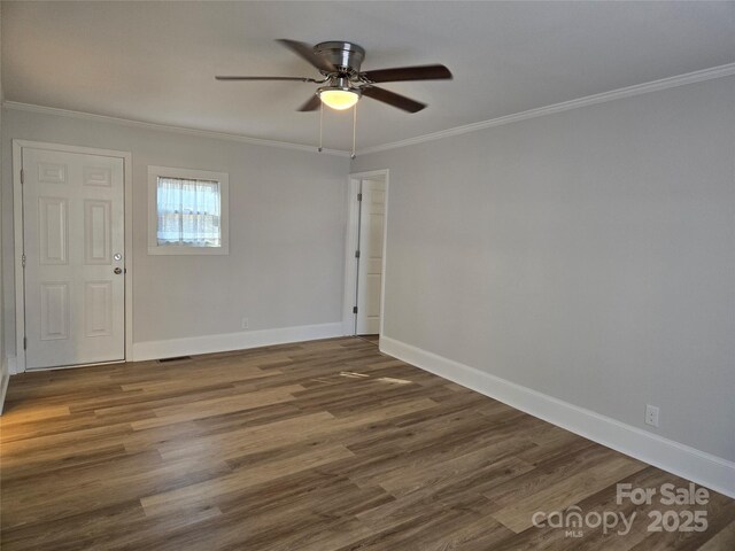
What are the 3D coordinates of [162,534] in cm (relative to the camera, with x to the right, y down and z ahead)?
(-96, 121, 213)

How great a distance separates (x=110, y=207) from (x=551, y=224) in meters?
4.12

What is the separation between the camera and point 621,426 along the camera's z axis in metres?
3.13

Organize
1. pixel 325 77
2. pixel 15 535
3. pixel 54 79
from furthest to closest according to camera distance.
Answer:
pixel 54 79 → pixel 325 77 → pixel 15 535

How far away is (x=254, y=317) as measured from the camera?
215 inches

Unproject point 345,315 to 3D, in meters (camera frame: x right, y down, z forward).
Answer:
(-0.30, 0.54, 6.16)

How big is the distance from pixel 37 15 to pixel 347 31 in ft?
5.00

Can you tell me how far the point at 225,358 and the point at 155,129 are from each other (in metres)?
2.52

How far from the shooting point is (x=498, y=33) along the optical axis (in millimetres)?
2297

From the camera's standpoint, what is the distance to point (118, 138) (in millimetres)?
4520

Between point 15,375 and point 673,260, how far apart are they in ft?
17.8

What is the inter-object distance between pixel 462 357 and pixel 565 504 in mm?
1998

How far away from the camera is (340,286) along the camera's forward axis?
20.0 ft

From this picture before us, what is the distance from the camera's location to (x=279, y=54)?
2.67 meters

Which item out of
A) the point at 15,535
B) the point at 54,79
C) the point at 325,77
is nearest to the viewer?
the point at 15,535

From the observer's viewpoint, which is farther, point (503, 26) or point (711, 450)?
point (711, 450)

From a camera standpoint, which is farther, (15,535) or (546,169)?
(546,169)

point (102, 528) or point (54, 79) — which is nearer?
point (102, 528)

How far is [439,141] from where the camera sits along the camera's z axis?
4.63 m

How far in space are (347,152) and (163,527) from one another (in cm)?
473

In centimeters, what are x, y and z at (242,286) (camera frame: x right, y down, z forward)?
(-146, 13, 536)

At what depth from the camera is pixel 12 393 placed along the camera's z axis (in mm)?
3795

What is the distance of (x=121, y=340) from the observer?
4.70 meters
